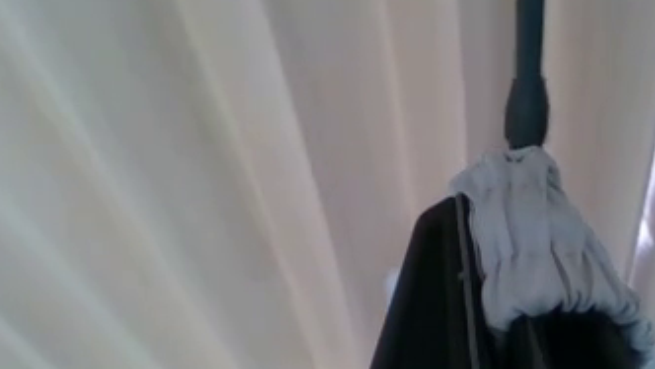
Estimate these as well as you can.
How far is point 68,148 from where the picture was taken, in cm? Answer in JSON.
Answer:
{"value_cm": 81.6}
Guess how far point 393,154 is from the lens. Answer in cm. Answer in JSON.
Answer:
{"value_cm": 77.3}
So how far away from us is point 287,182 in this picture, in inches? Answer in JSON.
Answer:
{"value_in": 31.4}
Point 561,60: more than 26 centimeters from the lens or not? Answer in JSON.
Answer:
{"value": true}
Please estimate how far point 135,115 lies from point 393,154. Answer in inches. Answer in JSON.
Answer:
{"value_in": 11.6}
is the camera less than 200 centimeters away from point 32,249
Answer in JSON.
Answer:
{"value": true}
